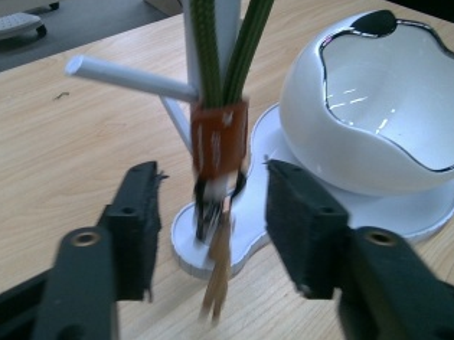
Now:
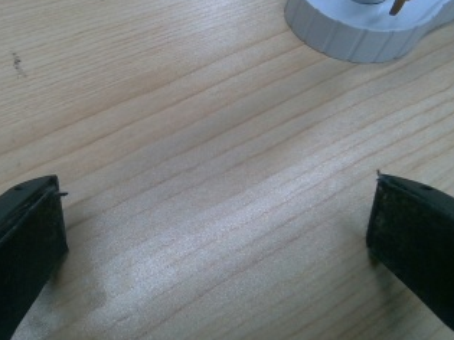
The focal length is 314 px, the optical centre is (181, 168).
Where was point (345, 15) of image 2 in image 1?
[196, 258]
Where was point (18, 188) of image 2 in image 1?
on the gripper
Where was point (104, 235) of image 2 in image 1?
out of view
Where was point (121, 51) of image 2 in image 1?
hidden
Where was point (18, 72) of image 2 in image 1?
hidden
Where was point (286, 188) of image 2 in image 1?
out of view
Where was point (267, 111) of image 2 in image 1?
[154, 324]
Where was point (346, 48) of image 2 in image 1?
[201, 274]
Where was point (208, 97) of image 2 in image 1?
[120, 316]
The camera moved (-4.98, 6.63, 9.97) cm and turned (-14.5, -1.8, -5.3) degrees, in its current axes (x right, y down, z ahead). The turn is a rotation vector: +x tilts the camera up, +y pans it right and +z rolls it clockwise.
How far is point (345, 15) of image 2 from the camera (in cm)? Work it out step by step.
Same point in image 1: (196, 258)
Lens distortion: small
With the camera's turn undone = (196, 258) rotated by (14.5, 1.8, 5.3) degrees = (201, 178)
Shift in y = 178 - 15 = 163 px
Pixels from centre = 178 - 168 = 10 px
Depth = (focal length * move down - pixels from centre * move ahead) / shift = (314 * 6.63 - 10 * 9.97) / 163 = (2081.82 - 99.7) / 163 = 1982.12 / 163 = 12.2 cm
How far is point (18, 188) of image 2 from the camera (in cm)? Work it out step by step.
Same point in image 1: it moves with the camera, so can't triangulate
Estimated depth ≈ 7.5 cm
